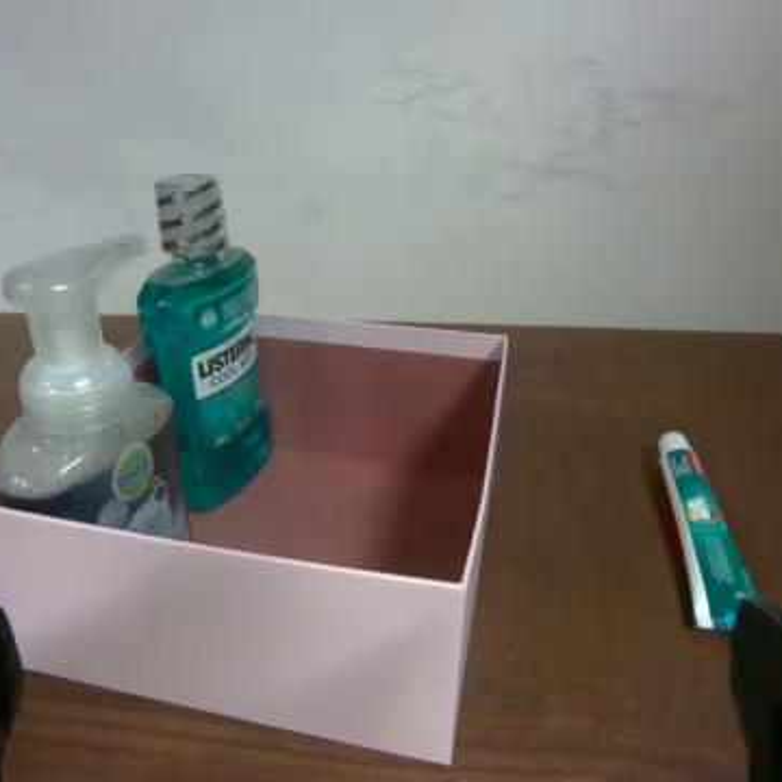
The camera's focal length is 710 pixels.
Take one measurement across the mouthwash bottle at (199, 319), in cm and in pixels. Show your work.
True size ≈ 17.9 cm
Edge pixels: (186, 174), (218, 507)
Size in the image = √((218 − 186)² + (507 − 174)²) = 335 px
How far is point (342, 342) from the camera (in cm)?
39.9
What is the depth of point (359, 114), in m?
0.551
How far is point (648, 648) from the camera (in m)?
0.310
